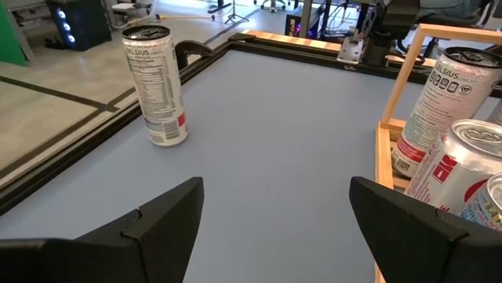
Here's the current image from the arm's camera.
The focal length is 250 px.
Forward gap along the approach axis between gripper tips and the silver cola can located at <463, 160>?
Answer: Around 0.091m forward.
Which way is the silver cola can located at <463, 160> from the fingertips, left or right, and how far?
Answer: Estimate: 0.160m right.
